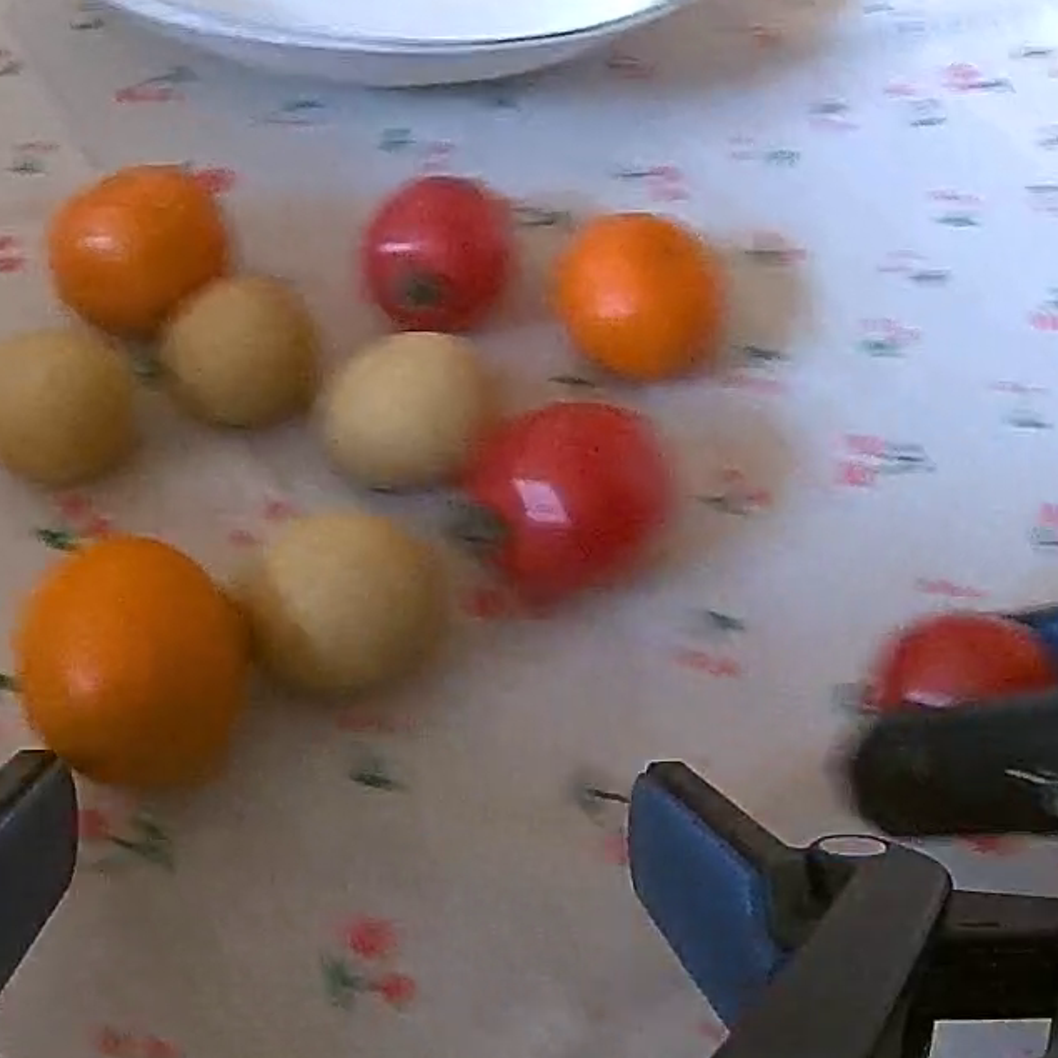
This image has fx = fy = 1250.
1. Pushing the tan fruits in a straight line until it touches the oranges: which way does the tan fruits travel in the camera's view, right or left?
left
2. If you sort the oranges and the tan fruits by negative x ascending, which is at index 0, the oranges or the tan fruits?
the tan fruits
